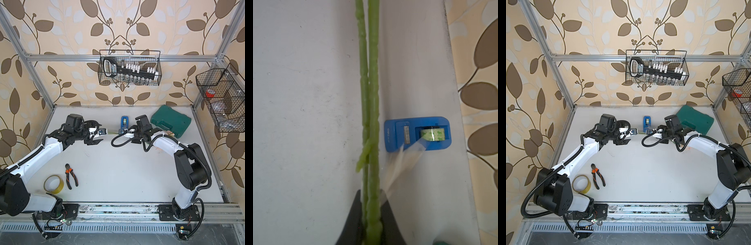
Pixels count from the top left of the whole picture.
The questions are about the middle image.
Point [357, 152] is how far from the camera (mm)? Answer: 210 millimeters
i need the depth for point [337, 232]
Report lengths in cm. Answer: 18.3 centimeters
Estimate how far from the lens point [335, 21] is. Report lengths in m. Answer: 0.214 meters
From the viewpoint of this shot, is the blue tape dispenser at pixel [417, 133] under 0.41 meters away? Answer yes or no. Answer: Yes
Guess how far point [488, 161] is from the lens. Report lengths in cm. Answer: 36.0 centimeters
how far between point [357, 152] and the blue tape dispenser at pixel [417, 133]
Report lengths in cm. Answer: 10.3 centimeters
